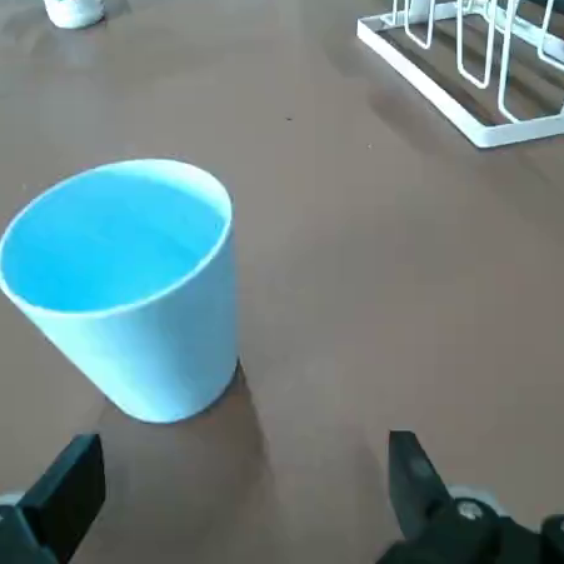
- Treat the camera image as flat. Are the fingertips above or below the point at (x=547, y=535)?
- Above
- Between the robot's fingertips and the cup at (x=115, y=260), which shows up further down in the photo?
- The robot's fingertips
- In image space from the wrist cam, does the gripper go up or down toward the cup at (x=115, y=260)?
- Up
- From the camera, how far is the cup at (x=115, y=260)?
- 20.4 cm
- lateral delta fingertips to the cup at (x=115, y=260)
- 6.0 cm to the left
